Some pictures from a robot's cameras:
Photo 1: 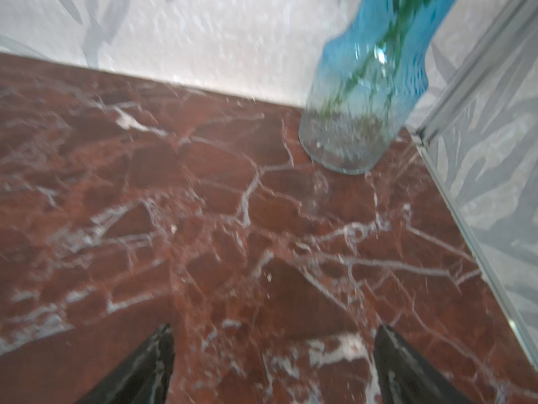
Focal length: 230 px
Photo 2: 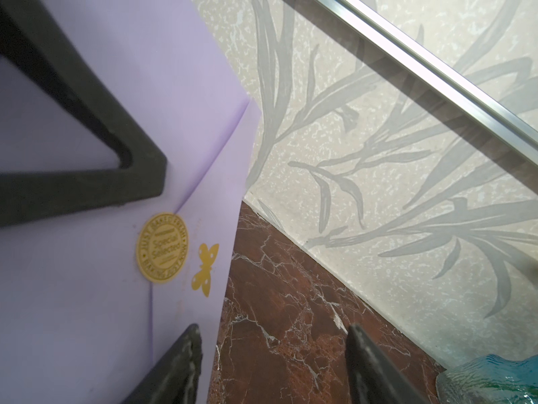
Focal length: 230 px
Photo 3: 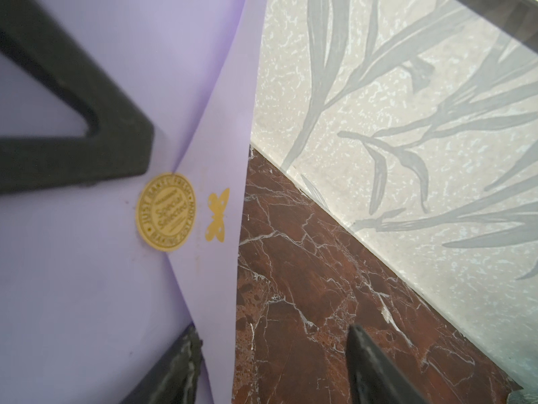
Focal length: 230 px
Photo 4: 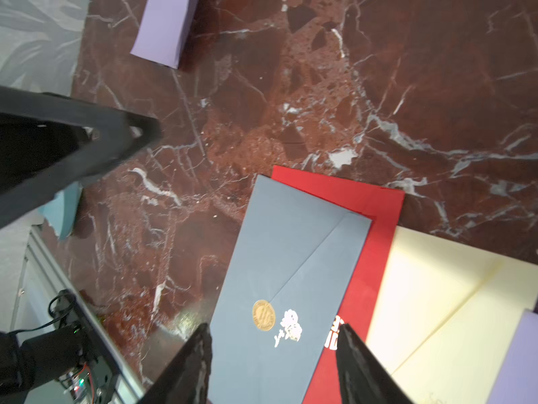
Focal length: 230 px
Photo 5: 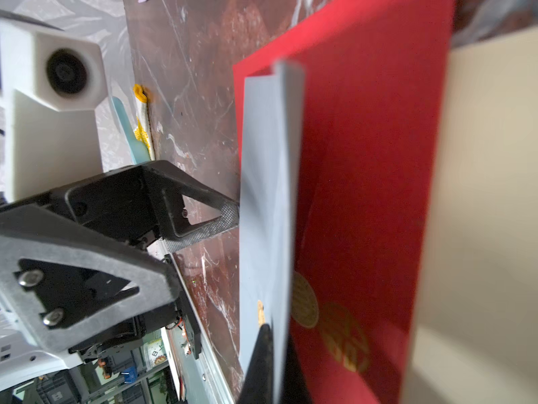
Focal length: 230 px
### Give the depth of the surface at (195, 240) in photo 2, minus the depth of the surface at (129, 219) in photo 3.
3.8 cm.

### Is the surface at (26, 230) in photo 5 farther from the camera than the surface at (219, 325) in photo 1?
No.

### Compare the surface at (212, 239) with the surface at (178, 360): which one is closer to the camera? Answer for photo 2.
The surface at (178, 360).

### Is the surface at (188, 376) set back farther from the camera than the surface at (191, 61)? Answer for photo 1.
No.

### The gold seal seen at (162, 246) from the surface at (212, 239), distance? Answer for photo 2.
Around 3.1 cm.

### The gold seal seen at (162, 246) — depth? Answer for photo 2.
Around 9.0 cm.

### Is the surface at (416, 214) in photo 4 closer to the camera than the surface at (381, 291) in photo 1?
Yes.

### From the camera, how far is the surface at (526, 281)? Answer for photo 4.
Around 12.7 cm.

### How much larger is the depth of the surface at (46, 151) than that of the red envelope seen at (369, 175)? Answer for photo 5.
Around 5.6 cm.

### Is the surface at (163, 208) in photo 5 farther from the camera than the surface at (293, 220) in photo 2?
No.

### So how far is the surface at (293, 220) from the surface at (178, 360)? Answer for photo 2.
Around 49.2 cm.

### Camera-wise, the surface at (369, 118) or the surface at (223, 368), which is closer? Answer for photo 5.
The surface at (369, 118).

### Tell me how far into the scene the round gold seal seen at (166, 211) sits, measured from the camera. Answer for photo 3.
Around 7.7 cm.

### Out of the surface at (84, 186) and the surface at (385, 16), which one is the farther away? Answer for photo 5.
The surface at (84, 186).

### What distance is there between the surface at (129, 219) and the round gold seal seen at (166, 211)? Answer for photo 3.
Around 1.2 cm.

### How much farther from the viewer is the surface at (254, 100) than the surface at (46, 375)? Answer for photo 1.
Around 22.3 cm.

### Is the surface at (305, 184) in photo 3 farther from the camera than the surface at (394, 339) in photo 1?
Yes.

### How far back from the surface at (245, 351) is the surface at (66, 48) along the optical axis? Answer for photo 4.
Around 24.4 cm.

